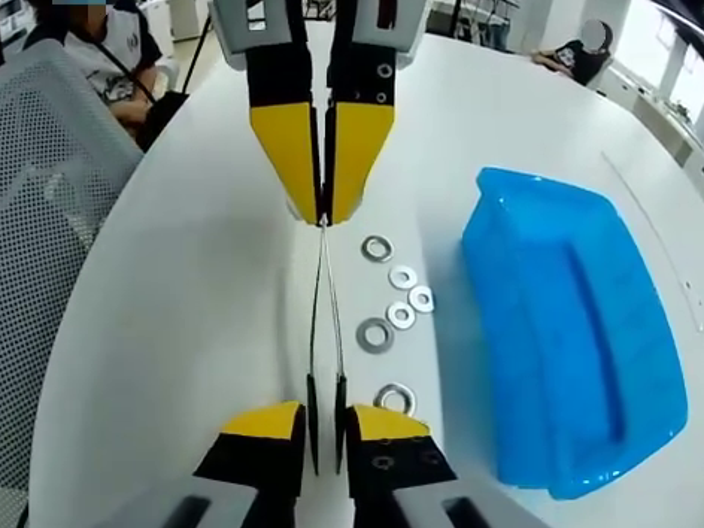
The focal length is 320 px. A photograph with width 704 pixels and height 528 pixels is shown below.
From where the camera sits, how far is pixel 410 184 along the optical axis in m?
0.229

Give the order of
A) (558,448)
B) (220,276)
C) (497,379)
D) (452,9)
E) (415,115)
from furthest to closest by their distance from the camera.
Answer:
(452,9), (415,115), (220,276), (497,379), (558,448)

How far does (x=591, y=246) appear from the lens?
0.187m

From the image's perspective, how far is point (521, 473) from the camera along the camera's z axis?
0.323 feet

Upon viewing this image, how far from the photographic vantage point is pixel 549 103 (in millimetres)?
421

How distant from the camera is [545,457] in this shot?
0.282 ft

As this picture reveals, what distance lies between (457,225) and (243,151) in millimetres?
176

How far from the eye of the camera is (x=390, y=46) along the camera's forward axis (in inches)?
3.51

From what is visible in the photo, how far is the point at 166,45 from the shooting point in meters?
2.325

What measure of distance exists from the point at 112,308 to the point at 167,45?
3.725 metres

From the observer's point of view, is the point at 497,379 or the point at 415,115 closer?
the point at 497,379

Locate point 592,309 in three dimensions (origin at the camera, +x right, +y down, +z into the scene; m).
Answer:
(0.171, 0.032, 0.174)

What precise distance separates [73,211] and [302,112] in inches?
9.06

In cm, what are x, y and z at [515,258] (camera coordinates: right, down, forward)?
(7.5, -0.2, 13.0)

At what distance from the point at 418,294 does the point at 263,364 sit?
0.090 meters

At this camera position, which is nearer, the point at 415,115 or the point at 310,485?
the point at 310,485

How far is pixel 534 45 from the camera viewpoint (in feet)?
9.821

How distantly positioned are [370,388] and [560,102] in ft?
2.012

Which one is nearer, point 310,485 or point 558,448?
point 558,448

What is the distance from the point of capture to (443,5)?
153.9 cm

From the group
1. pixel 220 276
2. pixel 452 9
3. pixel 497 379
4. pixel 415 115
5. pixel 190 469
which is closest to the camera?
pixel 190 469

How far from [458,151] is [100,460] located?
34.4 cm

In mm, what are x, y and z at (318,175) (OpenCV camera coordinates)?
(-12, -32, 110)
